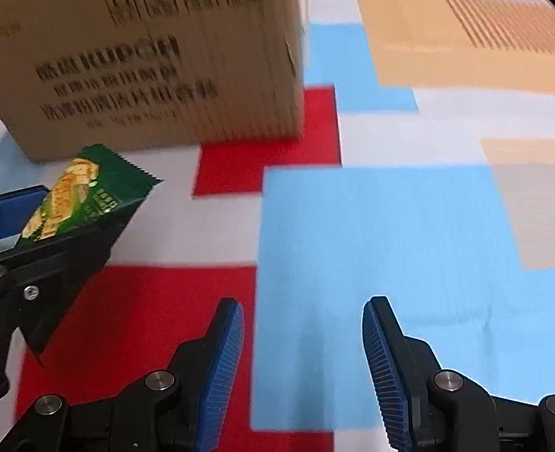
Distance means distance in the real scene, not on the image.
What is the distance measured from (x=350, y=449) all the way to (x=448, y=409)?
0.106 m

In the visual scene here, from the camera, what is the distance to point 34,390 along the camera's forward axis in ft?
0.602

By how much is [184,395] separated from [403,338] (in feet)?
0.185

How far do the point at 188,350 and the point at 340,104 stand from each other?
0.226 meters

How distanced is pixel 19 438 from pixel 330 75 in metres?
0.302

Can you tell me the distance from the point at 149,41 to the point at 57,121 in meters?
0.107

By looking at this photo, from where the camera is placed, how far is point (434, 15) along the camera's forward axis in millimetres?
335

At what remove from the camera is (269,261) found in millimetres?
212

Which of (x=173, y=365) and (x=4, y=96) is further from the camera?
(x=4, y=96)

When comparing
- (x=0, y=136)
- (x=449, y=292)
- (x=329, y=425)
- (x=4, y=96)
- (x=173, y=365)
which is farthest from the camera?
(x=0, y=136)

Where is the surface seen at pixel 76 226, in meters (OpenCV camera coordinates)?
(-0.074, 0.001, 0.129)

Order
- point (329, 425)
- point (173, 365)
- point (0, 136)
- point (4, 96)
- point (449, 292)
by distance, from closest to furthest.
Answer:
1. point (173, 365)
2. point (329, 425)
3. point (449, 292)
4. point (4, 96)
5. point (0, 136)

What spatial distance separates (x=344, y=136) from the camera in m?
0.255

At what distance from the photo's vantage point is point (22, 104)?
0.222m

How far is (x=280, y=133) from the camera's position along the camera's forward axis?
0.823ft

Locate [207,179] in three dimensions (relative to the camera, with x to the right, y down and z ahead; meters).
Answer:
(-0.046, -0.030, 0.249)

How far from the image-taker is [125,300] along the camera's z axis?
0.210 metres

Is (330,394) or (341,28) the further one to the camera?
(341,28)

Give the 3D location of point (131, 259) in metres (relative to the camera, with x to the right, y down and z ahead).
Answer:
(-0.090, 0.021, 0.224)

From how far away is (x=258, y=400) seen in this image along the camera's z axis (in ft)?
0.568

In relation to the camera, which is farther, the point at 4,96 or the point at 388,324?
the point at 4,96

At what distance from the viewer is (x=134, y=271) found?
8.63 inches

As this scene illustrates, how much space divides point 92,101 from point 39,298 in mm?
154
